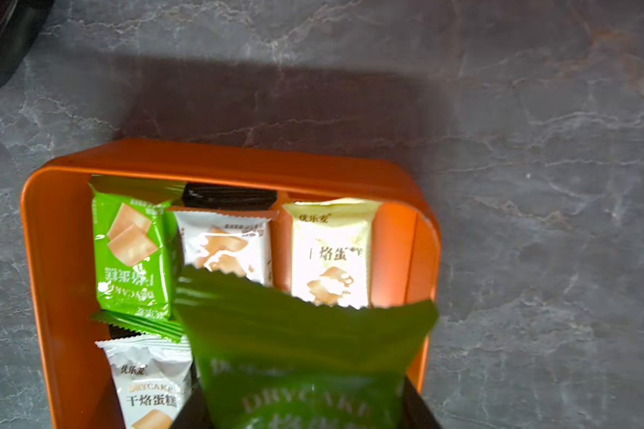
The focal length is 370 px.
- Give me the side offset to the green packet at (138, 251), measured from the fingertips. No need to be exact.
- 9 cm left.
- What's the along-axis gap between the gripper tips and the green packet at (138, 251)? No need to be exact.
- About 9 cm.
- am I lined up on the cream packet at (330, 224) to within 0.97 cm
Yes or no?
- No.
- Tell me the sideways offset of the white foil cookie packet at (149, 362) relative to the end effector. No need to be exact.
- 9 cm left.
- How far to go forward till I'm level with the cream packet at (330, 224)? No need to be exact.
- About 10 cm.
